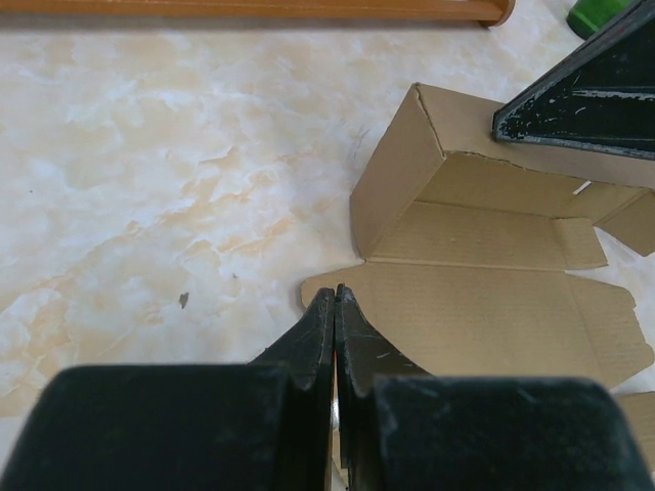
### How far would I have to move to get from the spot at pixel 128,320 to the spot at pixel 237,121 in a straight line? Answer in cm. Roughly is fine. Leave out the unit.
15

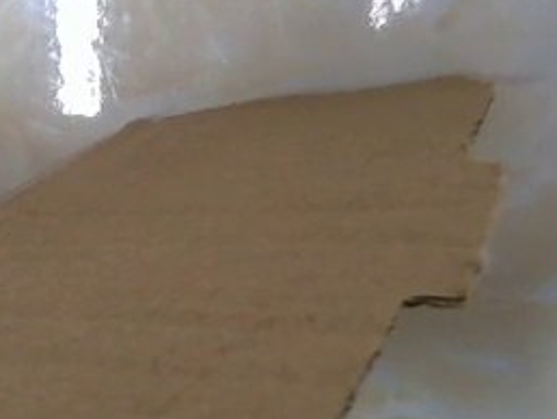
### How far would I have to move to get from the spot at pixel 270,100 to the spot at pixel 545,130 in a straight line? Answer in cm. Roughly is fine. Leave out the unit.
4

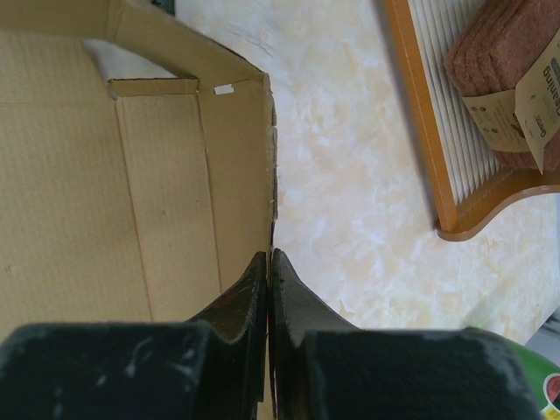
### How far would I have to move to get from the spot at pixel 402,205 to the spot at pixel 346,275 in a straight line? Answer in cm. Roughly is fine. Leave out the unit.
9

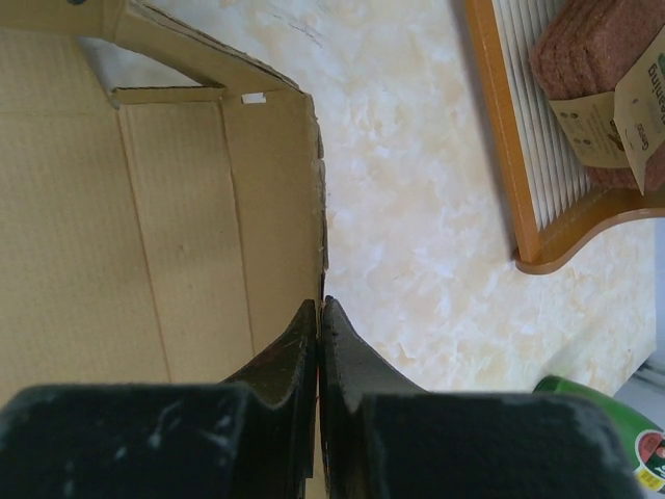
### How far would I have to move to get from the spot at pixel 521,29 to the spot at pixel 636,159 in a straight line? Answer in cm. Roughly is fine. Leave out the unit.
13

